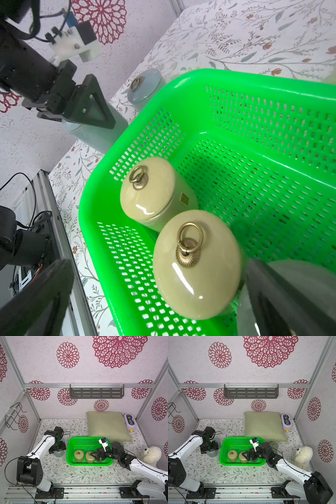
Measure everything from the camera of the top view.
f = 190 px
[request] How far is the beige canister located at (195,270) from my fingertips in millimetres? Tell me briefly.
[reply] Around 69 millimeters to the beige canister located at (195,270).
